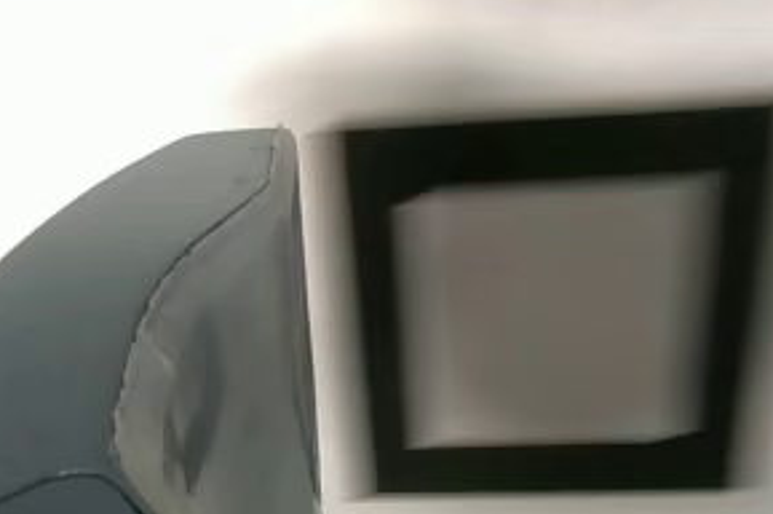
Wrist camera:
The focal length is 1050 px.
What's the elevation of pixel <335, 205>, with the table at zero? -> 0.0 in
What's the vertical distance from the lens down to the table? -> 8.1 in
